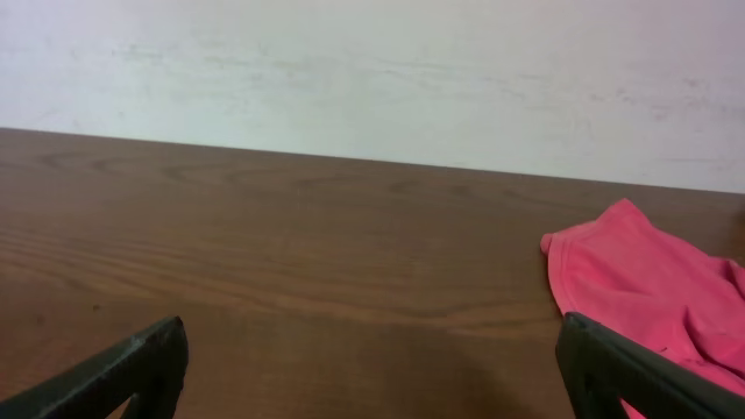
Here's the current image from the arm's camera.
* **tool tip to the pink fabric at (632, 277) along axis (millimetres):** 225
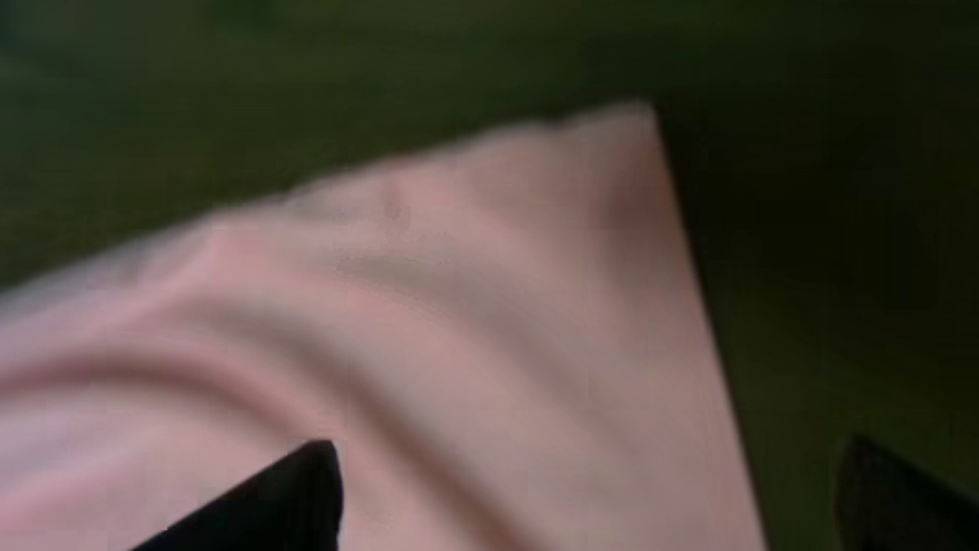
* **tool tip to the pink cloth at (435, 313) along axis (millimetres):** 105
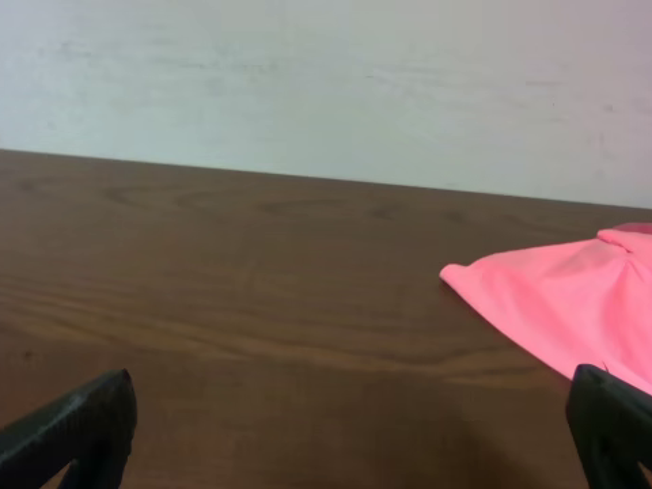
* **tool tip to the pink cloth at (645, 304) along axis (millimetres):** 246
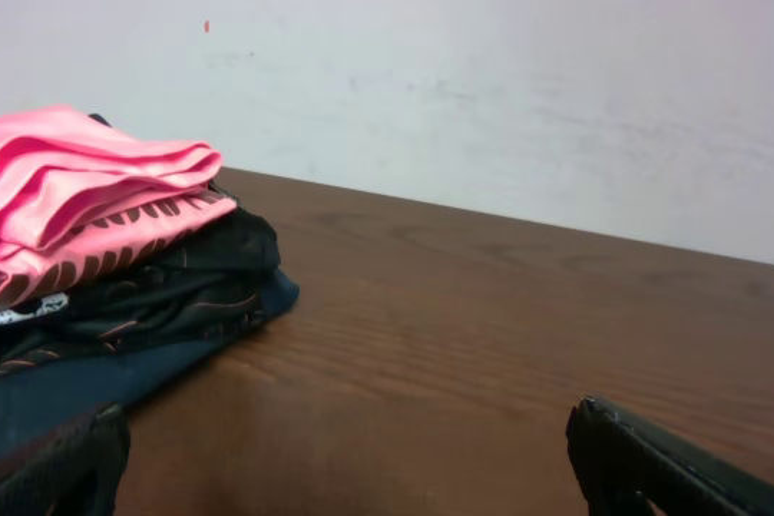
* **tool tip to the pink cloth at (10, 178) along axis (millimetres):** 124
